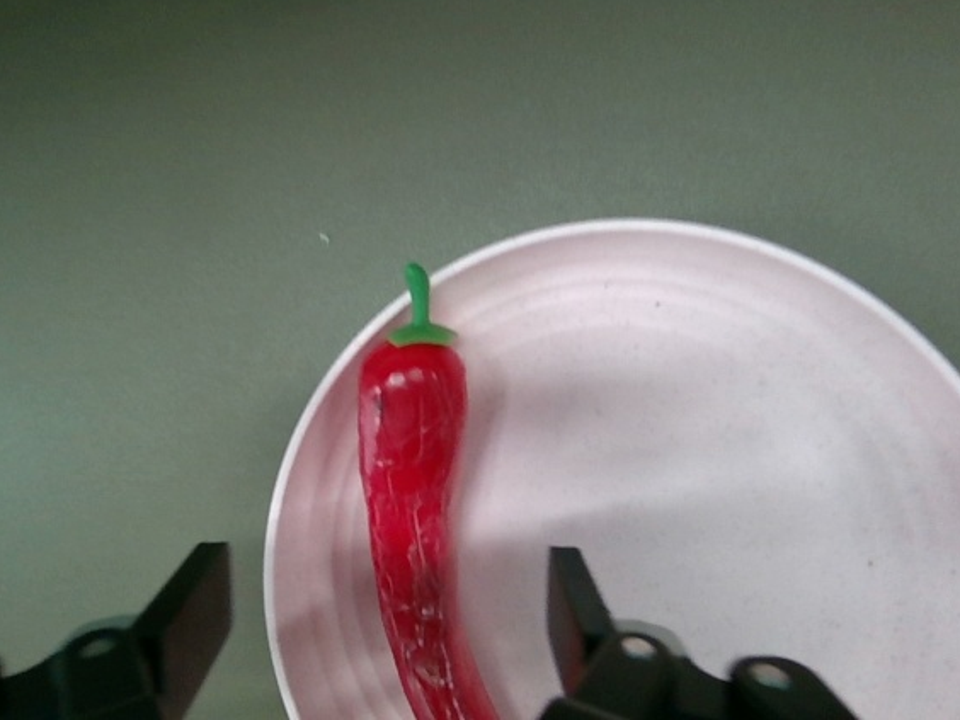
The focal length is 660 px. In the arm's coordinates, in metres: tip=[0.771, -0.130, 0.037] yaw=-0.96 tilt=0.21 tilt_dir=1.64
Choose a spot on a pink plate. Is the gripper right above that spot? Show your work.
Pink plate: pixel (698, 465)
Going straight down, the gripper lands at: (400, 552)
Gap right in the image ≈ 0.081 m
Gap up in the image ≈ 0.019 m
Image right, in the arm's axes = (cos(yaw), sin(yaw)) = (cos(-0.96), sin(-0.96)) = (0.574, -0.819)
Image up, in the arm's axes = (-sin(yaw), cos(yaw)) = (0.819, 0.574)
Move = gap right × image right + gap up × image up = 0.081 × (0.574, -0.819) + 0.019 × (0.819, 0.574) = (0.062, -0.055) m
Target = tip + move = (0.771, -0.130) + (0.062, -0.055) = (0.833, -0.185) m
Length of the move = √(0.062² + (-0.055)²) = 0.083 m
Lined up (within 0.02 m)? 0.083 ≥ 0.02, so no
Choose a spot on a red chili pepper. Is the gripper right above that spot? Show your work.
Red chili pepper: pixel (417, 516)
Going straight down, the gripper lands at: (400, 552)
Gap right in the image ≈ 0.005 m
Gap up in the image ≈ 0.009 m
Image right, in the arm's axes = (cos(yaw), sin(yaw)) = (cos(-0.96), sin(-0.96)) = (0.574, -0.819)
Image up, in the arm's axes = (-sin(yaw), cos(yaw)) = (0.819, 0.574)
Move = gap right × image right + gap up × image up = 0.005 × (0.574, -0.819) + 0.009 × (0.819, 0.574) = (0.010, 0.001) m
Target = tip + move = (0.771, -0.130) + (0.010, 0.001) = (0.781, -0.129) m
Length of the move = √(0.010² + 0.001²) = 0.010 m
Lined up (within 0.02 m)? 0.010 < 0.02, so yes
